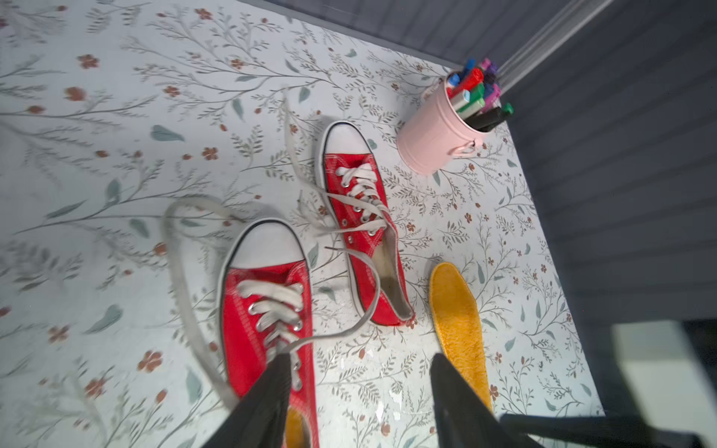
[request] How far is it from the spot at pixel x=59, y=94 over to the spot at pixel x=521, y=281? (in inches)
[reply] 25.8 in.
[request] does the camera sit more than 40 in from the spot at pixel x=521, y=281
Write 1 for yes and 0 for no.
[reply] 0
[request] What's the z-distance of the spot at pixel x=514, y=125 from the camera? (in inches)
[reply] 24.7 in.
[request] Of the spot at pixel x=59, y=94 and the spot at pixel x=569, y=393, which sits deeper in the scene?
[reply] The spot at pixel x=569, y=393.
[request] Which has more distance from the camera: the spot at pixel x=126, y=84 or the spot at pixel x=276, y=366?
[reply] The spot at pixel x=126, y=84.
